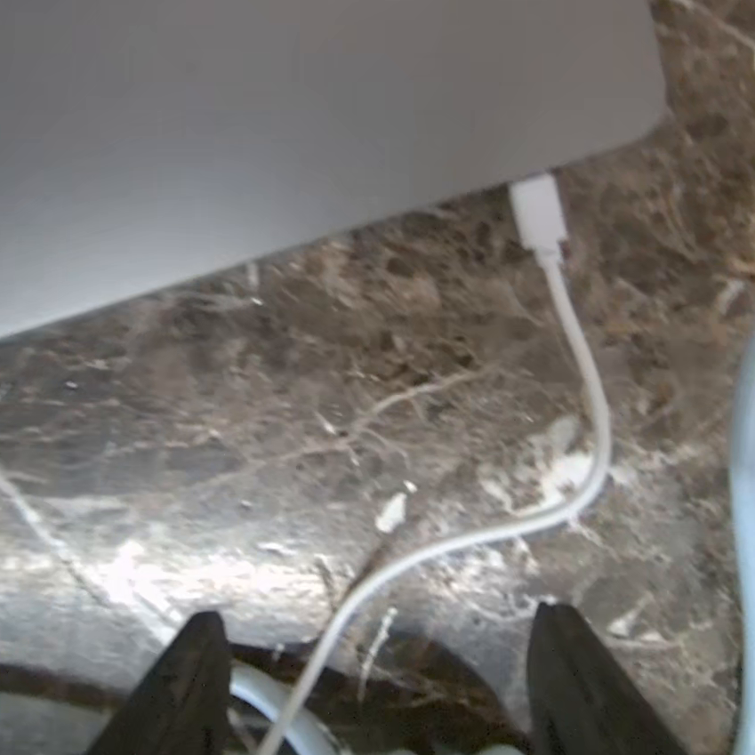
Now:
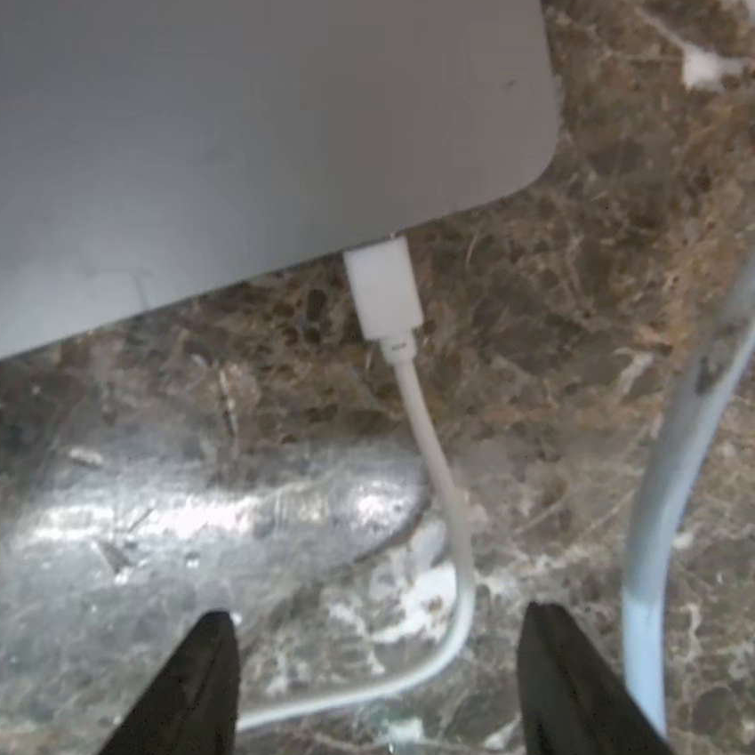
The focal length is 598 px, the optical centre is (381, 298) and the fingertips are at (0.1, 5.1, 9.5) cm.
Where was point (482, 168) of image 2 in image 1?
[609, 115]
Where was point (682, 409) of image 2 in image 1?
out of view
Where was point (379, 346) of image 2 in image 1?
[533, 255]
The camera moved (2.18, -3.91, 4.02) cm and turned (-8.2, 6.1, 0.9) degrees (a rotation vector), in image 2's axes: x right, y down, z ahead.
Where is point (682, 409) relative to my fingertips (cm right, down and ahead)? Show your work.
Match in image 1: out of view, so can't triangulate
Estimated depth ≈ 9.7 cm
Right of the camera = (x - centre x) × depth / focal length = (682 - 381) × 9.7 / 598 = 4.9 cm
Down from the camera = (y - centre y) × depth / focal length = (409 - 298) × 9.7 / 598 = 1.8 cm
Offset = (right, down, depth) - fingertips = (4.9, 1.8, 9.7) - (0.1, 5.1, 9.5) = (4.8, -3.3, 0.2) cm
Would closing now pinch that exact spot? no
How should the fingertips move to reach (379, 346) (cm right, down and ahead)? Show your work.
Match in image 1: (533, 255)
Lens distortion: small
Without the rotation = (533, 255) rotated by (8.2, -6.1, -0.9) degrees = (468, 167)
Shift in y = 167 - 346 = -179 px
Pixels from centre = 167 - 298 = -131 px
Depth = (focal length × move down - pixels from centre × move ahead) / shift = (598 × (-3.91) - (-131) × 4.02) / (-179) = (-2338.18 - (-526.62)) / (-179) = -1811.56 / (-179) = 10.1 cm
Right of the camera = (x - centre x) × depth / focal length = (379 - 381) × 10.1 / 598 = 0.0 cm
Down from the camera = (y - centre y) × depth / focal length = (346 - 298) × 10.1 / 598 = 0.8 cm
Offset = (right, down, depth) - fingertips = (0.0, 0.8, 10.1) - (0.1, 5.1, 9.5) = (-0.1, -4.3, 0.6) cm
Would closing now pinch that exact spot? no
